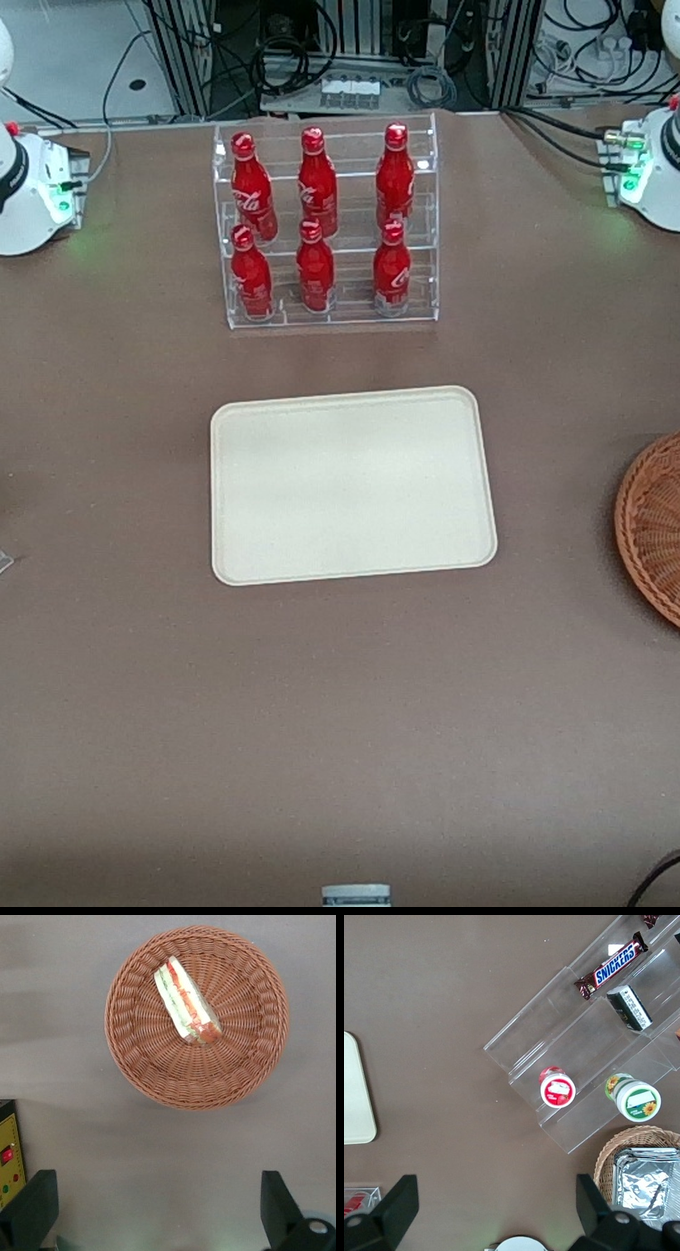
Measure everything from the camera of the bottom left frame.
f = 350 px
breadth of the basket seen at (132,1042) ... 0.294 m
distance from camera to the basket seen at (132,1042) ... 0.597 m
